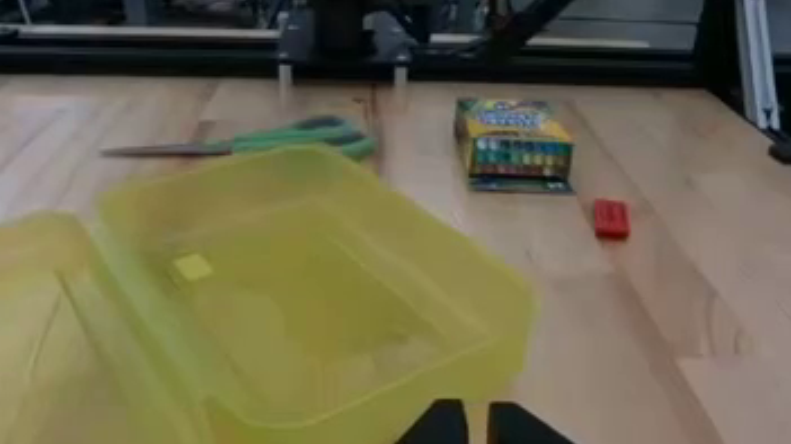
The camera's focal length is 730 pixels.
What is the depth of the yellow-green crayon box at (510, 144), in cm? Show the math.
Physical size ≈ 7.8 cm
Opposite edges: (461, 143), (574, 147)
Size in pixels = √((574 - 461)² + (147 - 143)²) = 113 px
Depth = focal length × physical size / size in pixels = 730 × 7.8 / 113 = 50.4 cm
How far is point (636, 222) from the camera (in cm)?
47.5
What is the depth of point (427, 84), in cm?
71.7
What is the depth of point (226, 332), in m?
0.355
